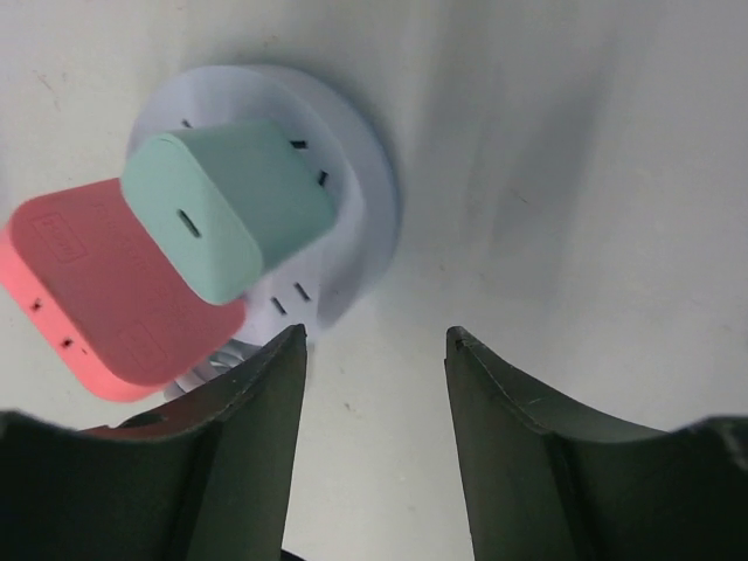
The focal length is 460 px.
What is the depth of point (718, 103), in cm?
12.3
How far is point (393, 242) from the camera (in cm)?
16.9
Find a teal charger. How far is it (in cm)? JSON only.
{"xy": [227, 198], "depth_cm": 10.7}
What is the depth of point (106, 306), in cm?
12.8
